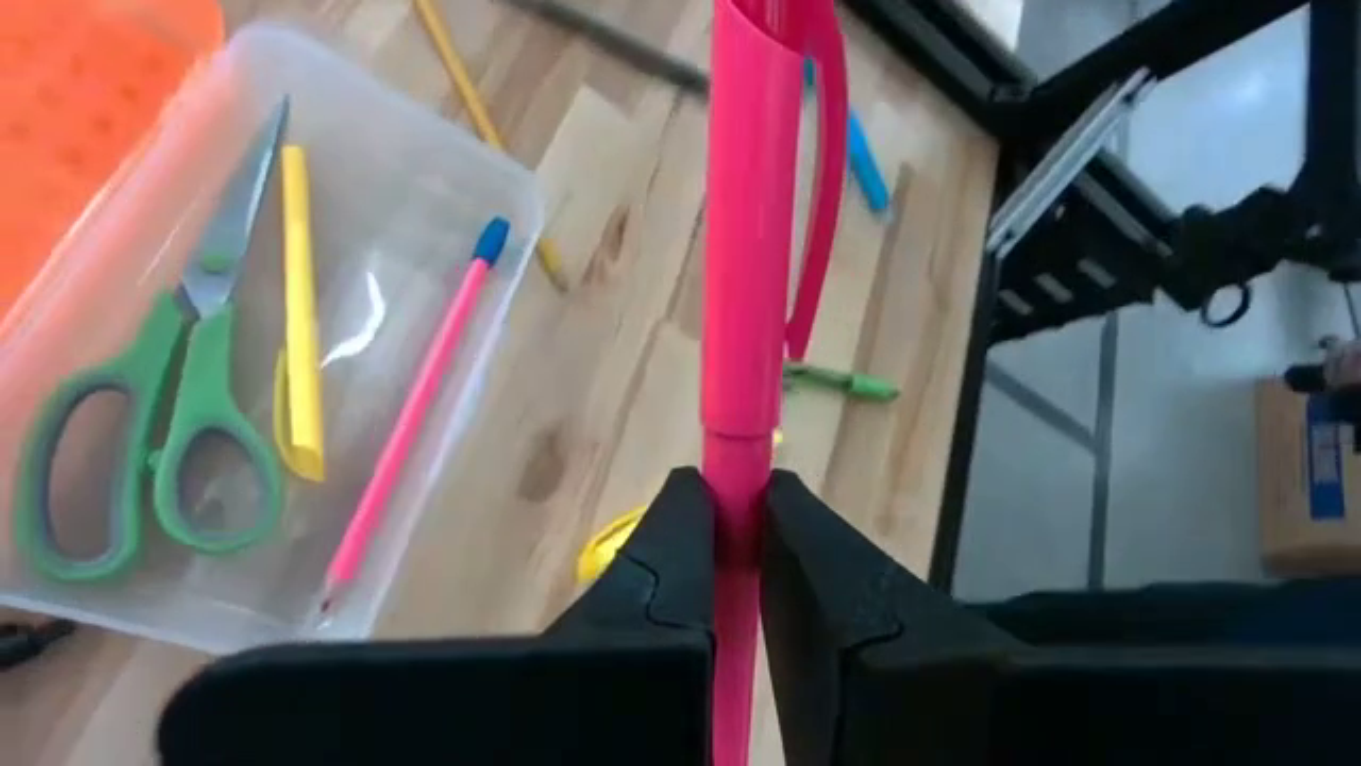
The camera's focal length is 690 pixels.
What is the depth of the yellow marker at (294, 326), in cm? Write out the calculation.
Real size ≈ 13.5 cm
Edge pixels: (290, 145), (299, 475)
Apparent size = √((299 - 290)² + (475 - 145)²) = 330 px
Distance from the camera = focal length · real size / apparent size = 690 · 13.5 / 330 = 28.2 cm
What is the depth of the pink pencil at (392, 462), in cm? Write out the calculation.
Real size ≈ 18.1 cm
Edge pixels: (326, 609), (503, 219)
Apparent size = √((503 - 326)² + (609 - 219)²) = 428 px
Distance from the camera = focal length · real size / apparent size = 690 · 18.1 / 428 = 29.2 cm
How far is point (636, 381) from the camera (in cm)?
35.5
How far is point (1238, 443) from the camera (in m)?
2.662
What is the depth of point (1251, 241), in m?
0.604
